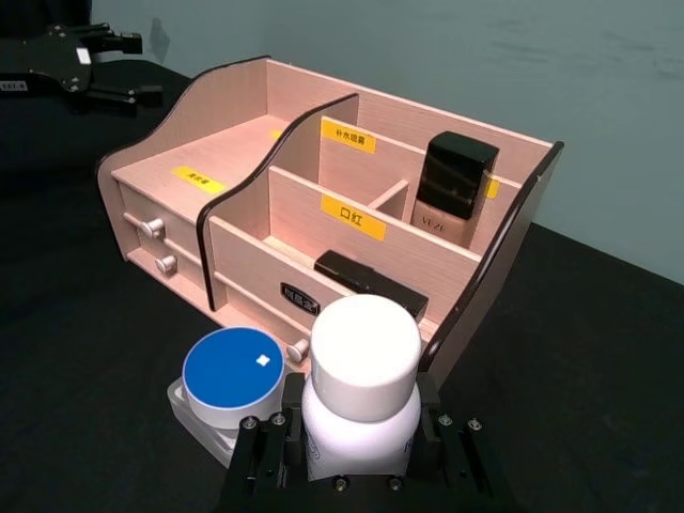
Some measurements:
Tell me the distance from the viewpoint to point (201, 44).
69.8 cm

Where along the depth axis is point (537, 420), counting from the camera?
27.3 cm

Please report the distance between the lens and point (430, 267).
25.1 cm

is point (231, 410) closer than 40 cm to the camera
Yes

How far is point (644, 464) from where the picture was taken?
25.6 cm

From this vantage point, how far off is point (133, 82)?
71.2 cm

Guess how far point (642, 141) is from the lens.
37.7 cm

how far between point (642, 141) and point (644, 464)
27.6 cm

